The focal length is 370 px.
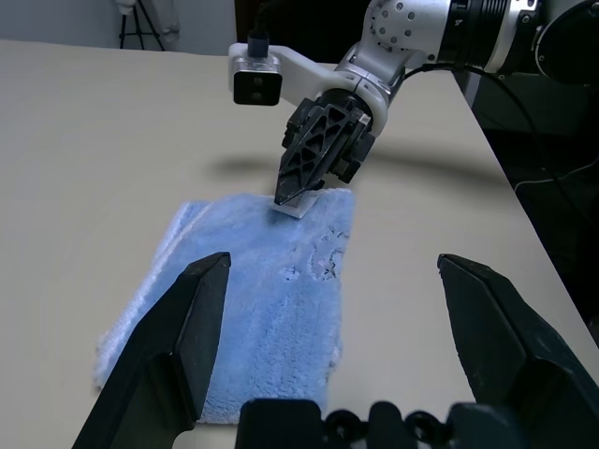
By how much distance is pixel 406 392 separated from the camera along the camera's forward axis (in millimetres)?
198

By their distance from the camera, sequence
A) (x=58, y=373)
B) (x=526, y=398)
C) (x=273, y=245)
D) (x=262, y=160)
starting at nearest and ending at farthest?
(x=526, y=398) < (x=58, y=373) < (x=273, y=245) < (x=262, y=160)

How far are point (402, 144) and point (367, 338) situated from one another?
0.870ft

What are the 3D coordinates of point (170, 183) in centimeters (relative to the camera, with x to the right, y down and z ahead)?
(-11.8, -3.9, 33.8)

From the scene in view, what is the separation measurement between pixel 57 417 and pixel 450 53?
1.185 ft

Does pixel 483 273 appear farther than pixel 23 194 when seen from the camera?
No

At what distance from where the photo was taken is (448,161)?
0.394 m

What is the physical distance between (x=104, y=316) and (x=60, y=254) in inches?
2.92

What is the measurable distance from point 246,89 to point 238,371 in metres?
0.224

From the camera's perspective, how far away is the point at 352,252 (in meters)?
0.280

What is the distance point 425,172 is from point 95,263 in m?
0.306

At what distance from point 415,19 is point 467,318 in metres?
0.275

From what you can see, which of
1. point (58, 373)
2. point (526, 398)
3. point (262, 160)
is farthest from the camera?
point (262, 160)

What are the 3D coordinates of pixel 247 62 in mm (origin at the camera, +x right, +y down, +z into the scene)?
(-43, -136, 304)

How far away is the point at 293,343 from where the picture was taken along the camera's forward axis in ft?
0.686

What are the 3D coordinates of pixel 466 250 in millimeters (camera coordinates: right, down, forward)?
(130, 19, 287)

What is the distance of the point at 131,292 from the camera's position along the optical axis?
0.241m

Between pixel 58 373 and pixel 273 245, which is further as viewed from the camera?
pixel 273 245

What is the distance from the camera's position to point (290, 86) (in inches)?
12.91

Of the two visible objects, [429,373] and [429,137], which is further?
[429,137]

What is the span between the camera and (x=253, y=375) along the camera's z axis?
0.191 metres

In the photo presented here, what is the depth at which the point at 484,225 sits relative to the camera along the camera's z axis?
0.312m

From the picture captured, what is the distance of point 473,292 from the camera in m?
0.094
